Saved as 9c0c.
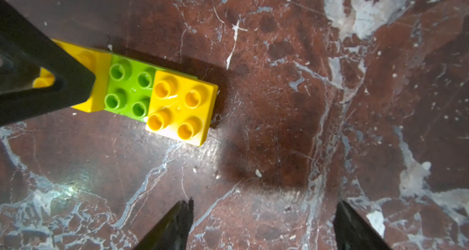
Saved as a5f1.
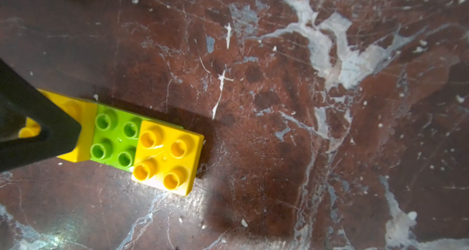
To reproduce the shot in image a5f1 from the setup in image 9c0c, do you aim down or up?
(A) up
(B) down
A
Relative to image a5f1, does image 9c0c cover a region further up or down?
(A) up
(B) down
B
